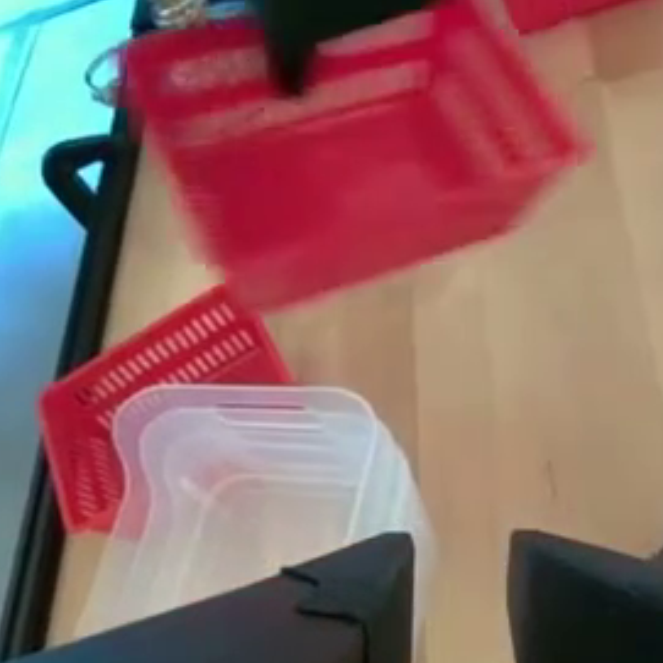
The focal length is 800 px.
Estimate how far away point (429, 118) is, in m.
0.357
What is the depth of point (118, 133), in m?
0.695
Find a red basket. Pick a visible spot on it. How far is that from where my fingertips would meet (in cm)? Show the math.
Where the fingertips would meet: pixel (461, 577), depth ≈ 11.0 cm
Red basket: pixel (395, 138), depth ≈ 35.0 cm
Forward = object depth − fingertip depth = 35.0 − 11.0 = 24.0 cm
Right of the fingertips ≈ -0.7 cm
Down from the fingertips ≈ -15.2 cm
Straight-line distance = √(forward² + right² + down²) = √(24.0² + (-0.7)² + (-15.2)²) = 28.4 cm
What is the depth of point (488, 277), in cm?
52.0
